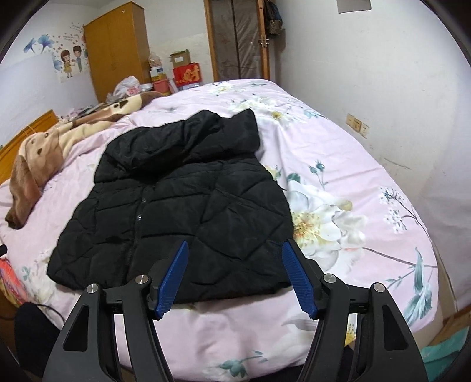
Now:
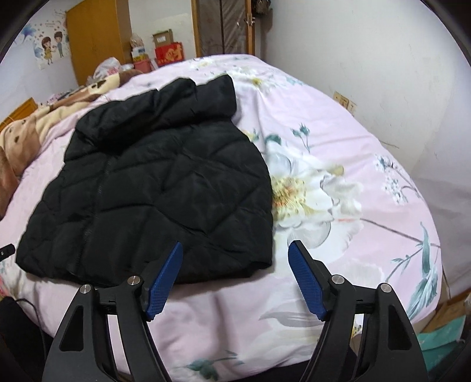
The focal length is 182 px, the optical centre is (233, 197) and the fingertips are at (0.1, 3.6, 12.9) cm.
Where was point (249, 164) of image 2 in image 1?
[275, 203]
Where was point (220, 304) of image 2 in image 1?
[251, 315]
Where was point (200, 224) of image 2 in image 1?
[237, 253]
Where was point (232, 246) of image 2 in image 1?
[263, 271]
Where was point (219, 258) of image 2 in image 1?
[253, 279]
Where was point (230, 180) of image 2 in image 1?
[260, 217]
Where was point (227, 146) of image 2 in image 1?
[255, 185]
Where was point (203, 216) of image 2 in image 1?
[239, 247]
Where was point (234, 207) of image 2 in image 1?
[264, 240]
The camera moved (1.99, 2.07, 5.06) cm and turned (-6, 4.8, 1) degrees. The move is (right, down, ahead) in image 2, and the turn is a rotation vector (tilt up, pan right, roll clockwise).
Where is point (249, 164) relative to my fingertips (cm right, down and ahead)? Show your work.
Same point in image 1: (275, 203)
Lens distortion: small
Without the rotation = (275, 203) rotated by (6, -4.8, -1) degrees = (259, 183)
Parallax in y = 183 - 164 = 19 px
Pixels from centre = 183 - 197 = -14 px
Depth = (focal length * move down - pixels from centre * move ahead) / parallax = (182 * 2.07 - (-14) * 5.06) / 19 = (376.74 - (-70.84)) / 19 = 447.58 / 19 = 23.6 cm
Right of the camera = (x - centre x) * depth / focal length = (249 - 233) * 23.6 / 182 = 2.1 cm
Down from the camera = (y - centre y) * depth / focal length = (164 - 197) * 23.6 / 182 = -4.3 cm
Offset = (right, down, depth) - fingertips = (2.1, -4.3, 23.6) - (0.1, 3.6, 12.9) = (2.0, -7.9, 10.7) cm
Between the fingers? no
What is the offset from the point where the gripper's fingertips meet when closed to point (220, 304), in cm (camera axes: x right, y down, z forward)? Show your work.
Same point in image 1: (251, 315)
Lens distortion: too large to triangulate
Depth ~ 14.7 cm
Right of the camera ~ -1.2 cm
Down from the camera ~ 9.9 cm
Offset = (right, down, depth) - fingertips = (-1.2, 9.9, 14.7) - (0.1, 3.6, 12.9) = (-1.3, 6.3, 1.8) cm
Between the fingers? no
